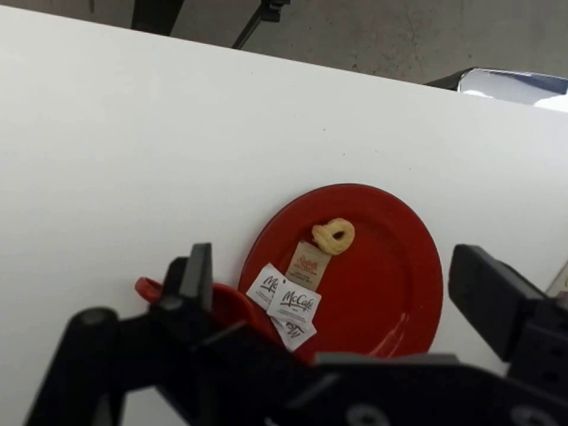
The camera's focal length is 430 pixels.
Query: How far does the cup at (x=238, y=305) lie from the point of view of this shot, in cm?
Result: 39.1 cm
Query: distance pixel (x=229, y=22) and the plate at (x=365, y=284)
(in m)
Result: 1.076 m
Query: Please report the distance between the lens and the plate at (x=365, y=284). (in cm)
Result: 51.1 cm
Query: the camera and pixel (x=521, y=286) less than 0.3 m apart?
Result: yes
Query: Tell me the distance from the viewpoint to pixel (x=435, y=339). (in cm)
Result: 55.2 cm
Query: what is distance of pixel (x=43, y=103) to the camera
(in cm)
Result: 38.3 cm
